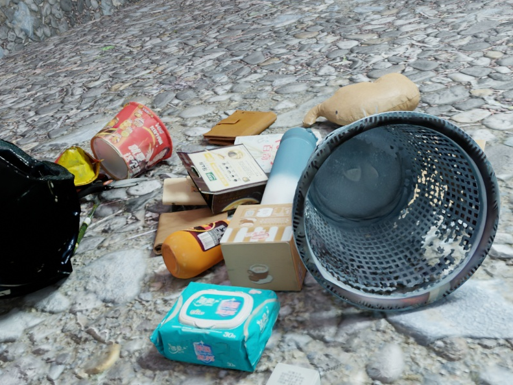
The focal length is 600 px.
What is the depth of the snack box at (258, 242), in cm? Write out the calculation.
Edge pixels: (262, 204), (262, 288)
Real size ~ 11.0 cm
Apparent size = 288 - 204 = 84 px
Depth = focal length * real size / apparent size = 600 * 11.0 / 84 = 78.6 cm
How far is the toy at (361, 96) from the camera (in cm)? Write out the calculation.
Edge pixels: (303, 118), (420, 92)
Real size ~ 23.2 cm
Apparent size = sqrt((420 - 303)**2 + (118 - 92)**2) = 120 px
Depth = focal length * real size / apparent size = 600 * 23.2 / 120 = 116.0 cm
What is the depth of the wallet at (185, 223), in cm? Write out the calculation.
Edge pixels: (153, 251), (226, 213)
Real size ~ 12.9 cm
Apparent size = sqrt((226 - 153)**2 + (251 - 213)**2) = 82 px
Depth = focal length * real size / apparent size = 600 * 12.9 / 82 = 94.4 cm
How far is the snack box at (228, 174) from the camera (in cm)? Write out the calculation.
Edge pixels: (177, 152), (260, 201)
Real size ~ 15.6 cm
Apparent size = sqrt((260 - 177)**2 + (201 - 152)**2) = 96 px
Depth = focal length * real size / apparent size = 600 * 15.6 / 96 = 97.5 cm
